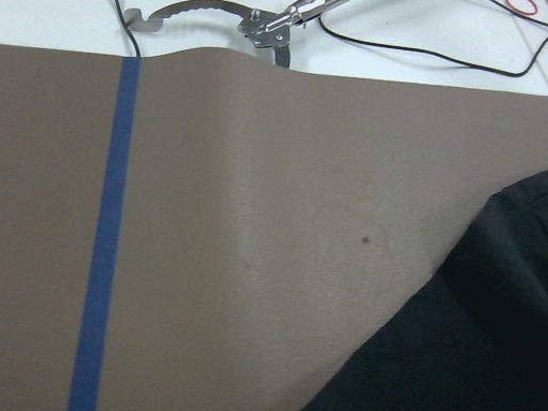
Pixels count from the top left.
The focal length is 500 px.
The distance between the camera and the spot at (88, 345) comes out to 0.191m.
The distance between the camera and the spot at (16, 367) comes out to 0.182m.
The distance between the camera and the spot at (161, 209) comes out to 0.231m.
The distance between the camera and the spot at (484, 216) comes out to 0.255m.
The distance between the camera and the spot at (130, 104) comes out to 0.265m.
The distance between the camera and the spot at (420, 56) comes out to 0.519m.
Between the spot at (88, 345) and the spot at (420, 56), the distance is 0.447m.
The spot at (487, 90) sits 0.326m from the camera.
